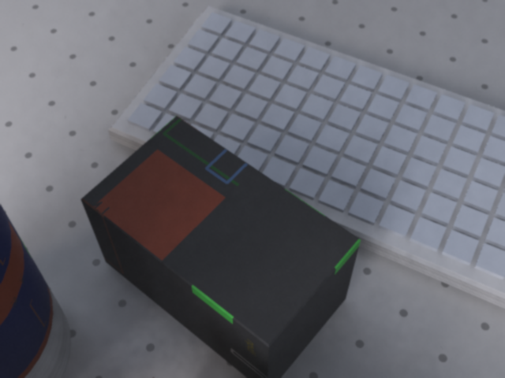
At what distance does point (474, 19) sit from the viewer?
512 mm

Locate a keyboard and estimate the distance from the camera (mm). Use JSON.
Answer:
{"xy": [344, 142], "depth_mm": 430}

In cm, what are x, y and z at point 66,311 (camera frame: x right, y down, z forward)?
(-10.4, 6.9, 38.6)

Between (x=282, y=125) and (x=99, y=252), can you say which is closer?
(x=99, y=252)

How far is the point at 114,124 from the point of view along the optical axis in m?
0.442

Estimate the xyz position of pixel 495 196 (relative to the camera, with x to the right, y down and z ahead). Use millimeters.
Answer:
(143, 4, 406)

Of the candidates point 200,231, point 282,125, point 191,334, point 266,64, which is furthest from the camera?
point 266,64

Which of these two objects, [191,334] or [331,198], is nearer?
[191,334]

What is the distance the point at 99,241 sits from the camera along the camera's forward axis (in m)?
0.377

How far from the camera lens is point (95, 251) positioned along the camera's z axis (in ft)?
1.335

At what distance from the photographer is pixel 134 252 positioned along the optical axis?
34.5 centimetres

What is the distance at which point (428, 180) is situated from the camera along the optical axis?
16.24 inches

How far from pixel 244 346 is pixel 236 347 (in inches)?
0.45

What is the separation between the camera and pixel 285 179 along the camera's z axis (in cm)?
41.4

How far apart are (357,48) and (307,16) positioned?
0.048m

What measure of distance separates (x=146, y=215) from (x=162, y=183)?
0.066 feet

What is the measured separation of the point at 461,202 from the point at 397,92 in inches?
3.48

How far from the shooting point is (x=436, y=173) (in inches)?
16.49
